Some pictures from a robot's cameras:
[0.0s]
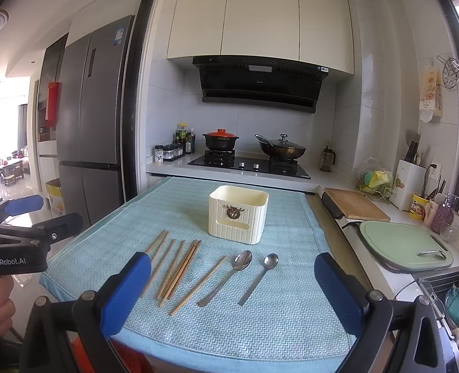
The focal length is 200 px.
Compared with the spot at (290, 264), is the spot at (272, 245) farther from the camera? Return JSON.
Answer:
{"result": true}
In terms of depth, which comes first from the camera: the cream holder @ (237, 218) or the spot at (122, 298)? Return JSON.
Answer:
{"result": "spot at (122, 298)"}
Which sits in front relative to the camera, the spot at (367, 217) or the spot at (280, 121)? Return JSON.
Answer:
{"result": "spot at (367, 217)"}
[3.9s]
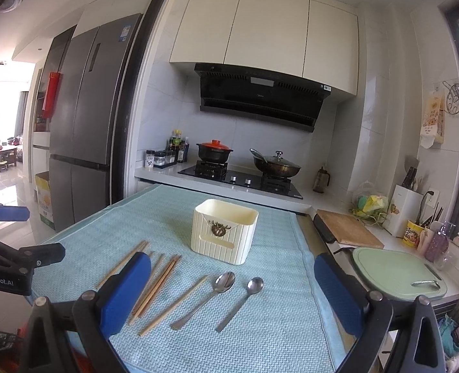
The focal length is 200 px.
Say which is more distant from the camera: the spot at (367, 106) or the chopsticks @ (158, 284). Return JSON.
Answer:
{"result": "spot at (367, 106)"}
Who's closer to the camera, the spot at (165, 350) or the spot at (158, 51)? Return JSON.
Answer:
{"result": "spot at (165, 350)"}
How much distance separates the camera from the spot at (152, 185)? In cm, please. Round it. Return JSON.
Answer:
{"result_cm": 102}
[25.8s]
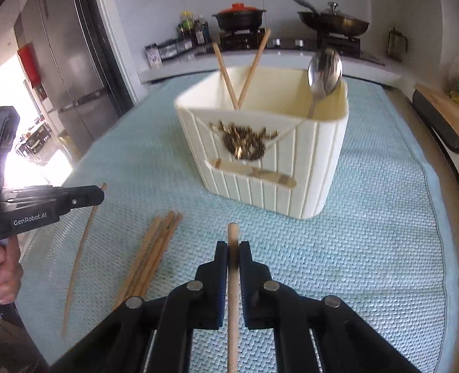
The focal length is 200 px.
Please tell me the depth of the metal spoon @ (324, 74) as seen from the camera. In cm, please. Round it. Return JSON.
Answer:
{"result_cm": 17}
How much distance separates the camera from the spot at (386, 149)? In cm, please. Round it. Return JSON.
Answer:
{"result_cm": 26}
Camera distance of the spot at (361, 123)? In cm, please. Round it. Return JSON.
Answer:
{"result_cm": 32}
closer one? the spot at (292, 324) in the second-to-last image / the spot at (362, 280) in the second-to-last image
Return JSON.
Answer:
{"result": "spot at (292, 324) in the second-to-last image"}
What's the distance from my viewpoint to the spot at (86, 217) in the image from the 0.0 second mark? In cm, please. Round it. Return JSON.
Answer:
{"result_cm": 133}
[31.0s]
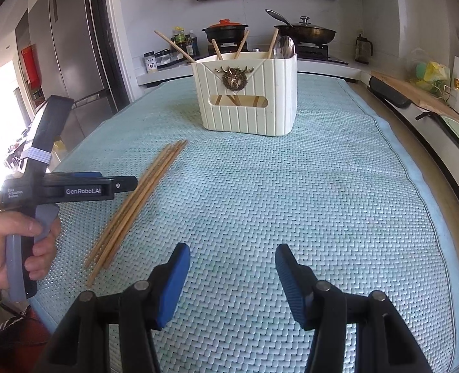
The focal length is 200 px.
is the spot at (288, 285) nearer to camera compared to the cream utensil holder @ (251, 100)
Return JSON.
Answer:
{"result": true}
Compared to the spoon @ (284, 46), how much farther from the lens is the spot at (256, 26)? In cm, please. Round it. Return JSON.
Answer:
{"result_cm": 68}
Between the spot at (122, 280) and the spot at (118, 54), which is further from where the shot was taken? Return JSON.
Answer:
{"result": "spot at (118, 54)"}
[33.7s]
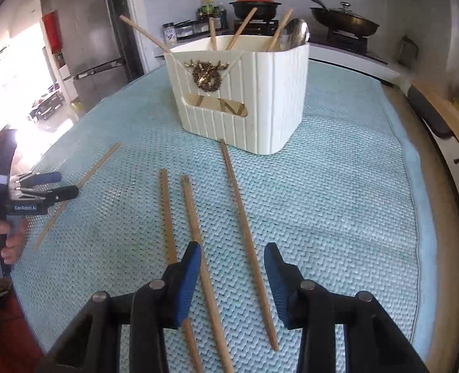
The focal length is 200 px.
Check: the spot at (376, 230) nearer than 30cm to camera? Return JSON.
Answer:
{"result": true}
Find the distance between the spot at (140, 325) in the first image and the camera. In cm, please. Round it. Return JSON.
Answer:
{"result_cm": 27}
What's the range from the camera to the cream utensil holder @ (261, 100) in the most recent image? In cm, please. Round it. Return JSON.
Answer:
{"result_cm": 18}
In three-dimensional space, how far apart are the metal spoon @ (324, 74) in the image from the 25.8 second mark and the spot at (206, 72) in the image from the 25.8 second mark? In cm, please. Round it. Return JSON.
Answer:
{"result_cm": 57}
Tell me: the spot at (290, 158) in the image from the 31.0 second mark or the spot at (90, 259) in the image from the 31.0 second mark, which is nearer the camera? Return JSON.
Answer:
{"result": "spot at (90, 259) in the image from the 31.0 second mark"}
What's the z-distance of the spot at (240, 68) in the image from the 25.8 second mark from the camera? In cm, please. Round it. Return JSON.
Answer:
{"result_cm": 23}
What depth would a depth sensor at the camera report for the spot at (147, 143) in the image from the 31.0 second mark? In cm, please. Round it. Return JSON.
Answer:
{"result_cm": 35}
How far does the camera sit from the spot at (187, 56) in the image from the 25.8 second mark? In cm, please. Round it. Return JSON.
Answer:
{"result_cm": 74}
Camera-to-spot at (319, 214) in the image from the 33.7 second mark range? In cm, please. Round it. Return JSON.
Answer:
{"result_cm": 17}
